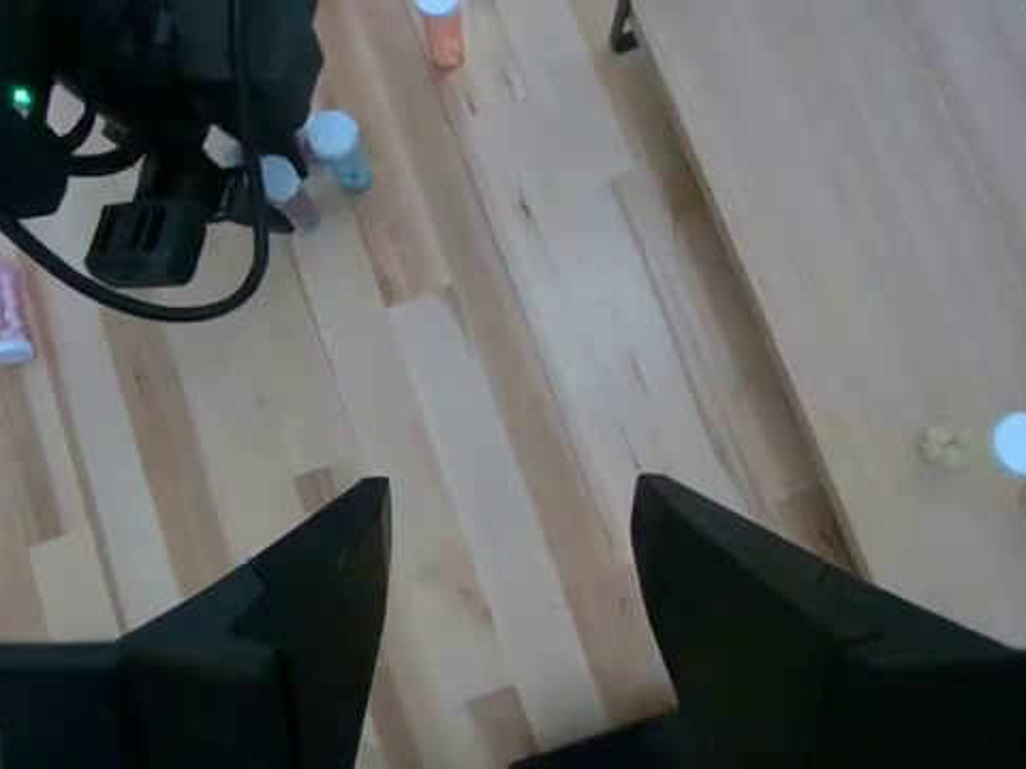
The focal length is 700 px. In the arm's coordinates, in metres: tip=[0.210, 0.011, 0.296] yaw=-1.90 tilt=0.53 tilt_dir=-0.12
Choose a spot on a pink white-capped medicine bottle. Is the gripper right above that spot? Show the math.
Pink white-capped medicine bottle: pixel (9, 351)
Going straight down, the gripper lands at: (529, 499)
Error right in the image: about -0.319 m
Error up in the image: about 0.090 m
Image right, in the arm's axes = (cos(yaw), sin(yaw)) = (cos(-1.90), sin(-1.90)) = (-0.323, -0.946)
Image up, in the arm's axes = (-sin(yaw), cos(yaw)) = (0.946, -0.323)
Move = error right * image right + error up * image up = -0.319 * (-0.323, -0.946) + 0.090 * (0.946, -0.323) = (0.188, 0.273) m
Target = tip + move = (0.210, 0.011) + (0.188, 0.273) = (0.398, 0.284) m
Distance to move = sqrt(0.188^2 + 0.273^2) = 0.331 m
Lined up (within 0.02 m)? 0.331 >= 0.02, so no
